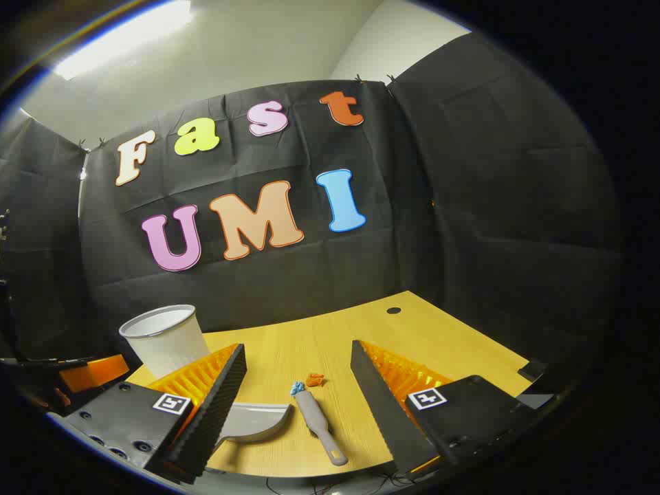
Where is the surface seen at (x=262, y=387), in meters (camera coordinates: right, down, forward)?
(-0.129, 0.331, 0.373)

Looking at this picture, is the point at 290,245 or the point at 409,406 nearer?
the point at 409,406

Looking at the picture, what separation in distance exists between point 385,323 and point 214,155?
2.898 feet

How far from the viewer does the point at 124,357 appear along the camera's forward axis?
0.616 meters

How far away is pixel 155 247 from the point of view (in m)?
0.683

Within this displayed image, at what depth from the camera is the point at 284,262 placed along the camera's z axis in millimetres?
780

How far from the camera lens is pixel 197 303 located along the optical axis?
722 mm

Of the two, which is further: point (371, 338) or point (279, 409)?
point (371, 338)

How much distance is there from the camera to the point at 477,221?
2.272 ft

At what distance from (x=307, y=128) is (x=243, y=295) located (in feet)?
2.484

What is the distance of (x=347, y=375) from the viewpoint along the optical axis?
0.395 metres

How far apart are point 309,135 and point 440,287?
88.0 centimetres

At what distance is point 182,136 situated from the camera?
2.233 feet

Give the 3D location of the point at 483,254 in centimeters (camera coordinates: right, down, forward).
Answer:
(57.5, 0.8, 69.9)

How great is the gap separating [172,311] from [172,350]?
0.510 feet

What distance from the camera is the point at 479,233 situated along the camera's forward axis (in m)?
0.699

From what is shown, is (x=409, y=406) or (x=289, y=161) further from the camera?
(x=289, y=161)
